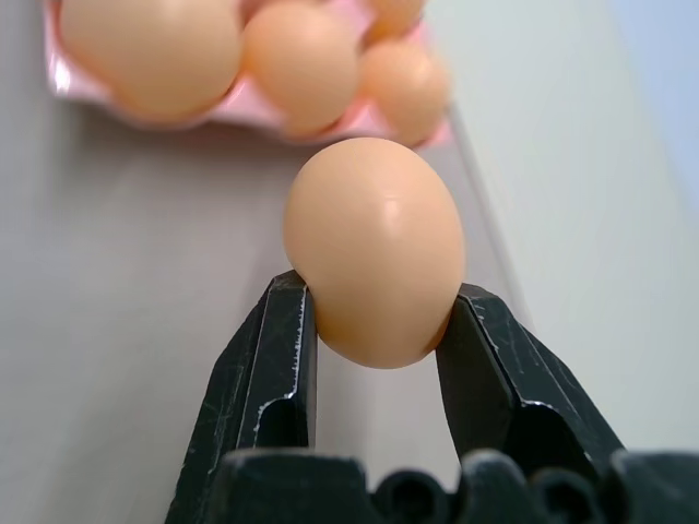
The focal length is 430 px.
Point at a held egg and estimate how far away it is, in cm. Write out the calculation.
Position in the image: (375, 264)
Opposite edges: (336, 144), (423, 356)
Apparent size = sqrt((423 - 336)^2 + (356 - 144)^2) = 229 px
Actual size: about 4.5 cm
Distance = focal length * actual size / apparent size = 430 * 4.5 / 229 = 8.4 cm
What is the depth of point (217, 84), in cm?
12.0
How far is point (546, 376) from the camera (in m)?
0.064
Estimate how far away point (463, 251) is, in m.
0.088
